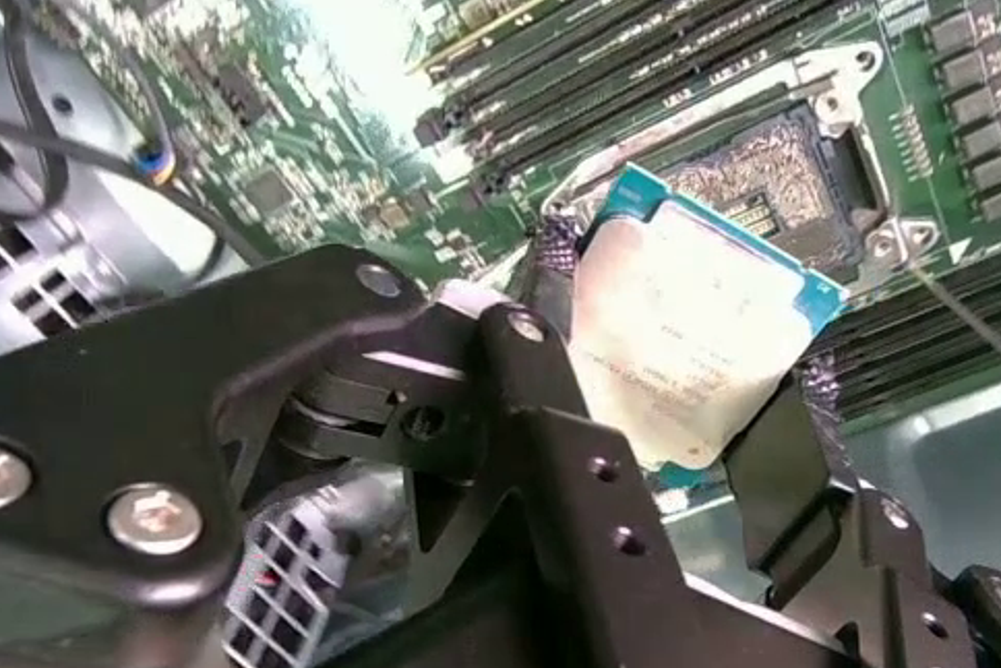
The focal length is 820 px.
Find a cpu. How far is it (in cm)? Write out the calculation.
Position in the image: (691, 334)
Edges: (571, 272), (773, 394)
Span in pixels = √((773 − 571)² + (394 − 272)²) = 236 px
Actual span ≈ 4.3 cm
Distance = focal length × actual span ÷ span in pixels = 820 × 4.3 ÷ 236 = 14.9 cm
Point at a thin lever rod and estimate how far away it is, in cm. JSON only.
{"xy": [973, 317], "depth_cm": 25.8}
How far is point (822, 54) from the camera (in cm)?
21.6
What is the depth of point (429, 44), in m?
0.22
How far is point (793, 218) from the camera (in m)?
0.24
